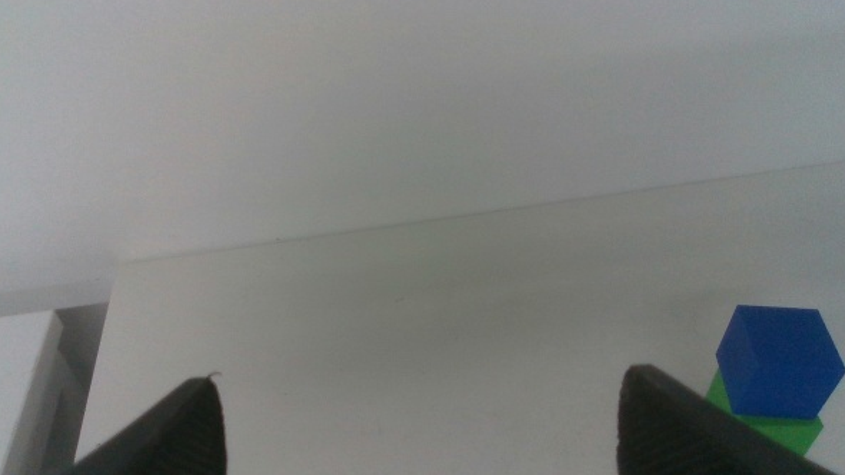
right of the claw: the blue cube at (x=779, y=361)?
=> yes
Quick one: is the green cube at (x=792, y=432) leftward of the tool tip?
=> no
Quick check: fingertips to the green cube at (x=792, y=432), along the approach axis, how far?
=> 25.3 cm
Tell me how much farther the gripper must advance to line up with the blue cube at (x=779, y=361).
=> 23.8 cm
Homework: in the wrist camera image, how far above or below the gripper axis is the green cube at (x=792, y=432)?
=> 18.8 cm down
